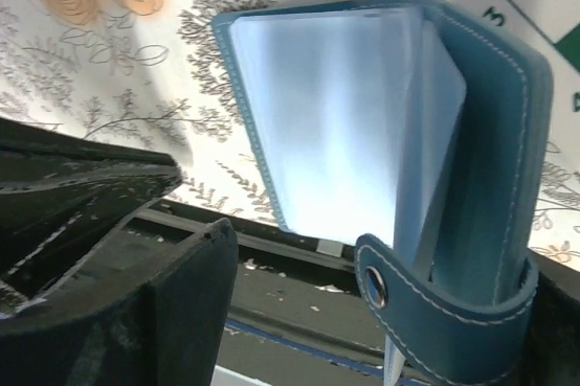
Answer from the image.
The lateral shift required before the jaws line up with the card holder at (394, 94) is 1.4 centimetres right.
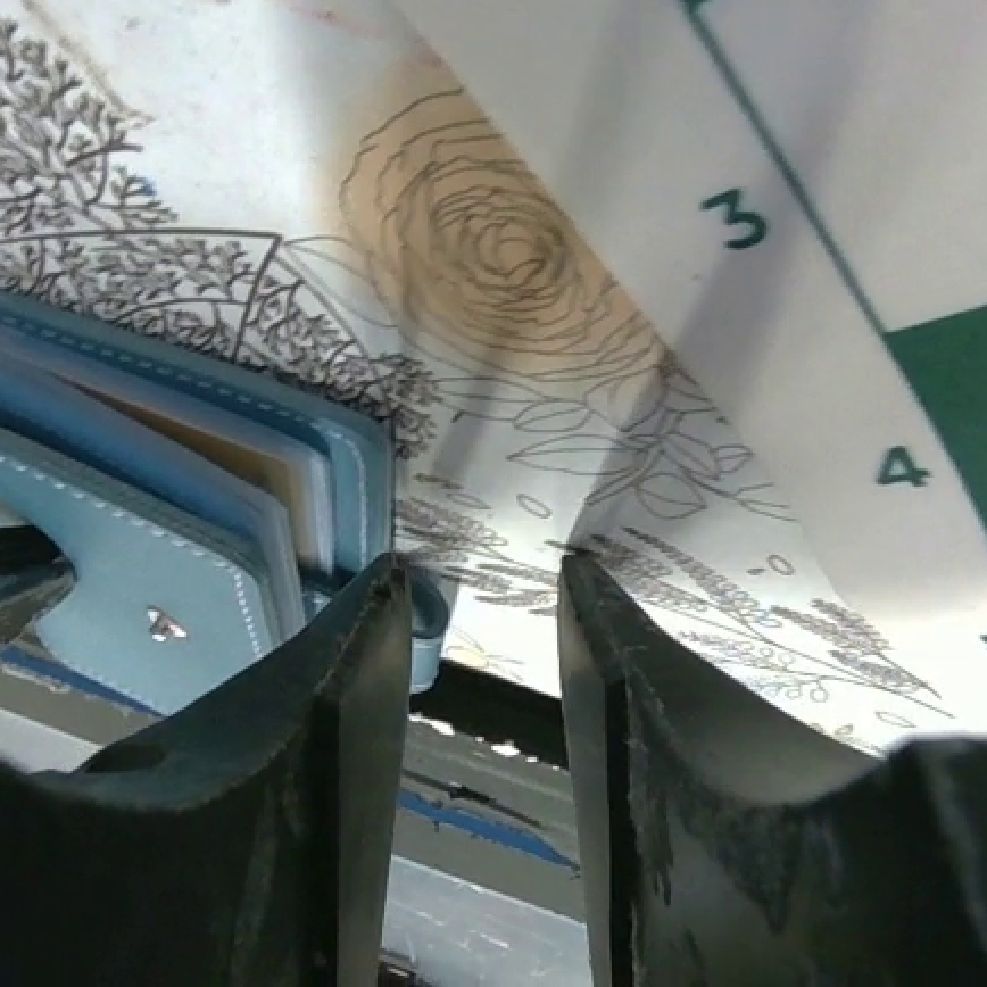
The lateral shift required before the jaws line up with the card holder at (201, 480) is 3.7 centimetres left.
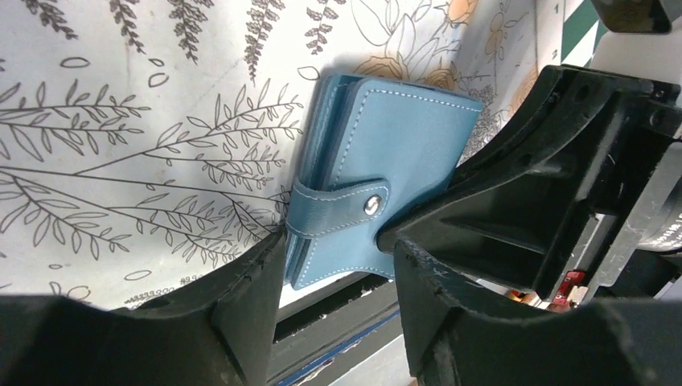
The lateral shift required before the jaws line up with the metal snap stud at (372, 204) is 1.6 centimetres right.
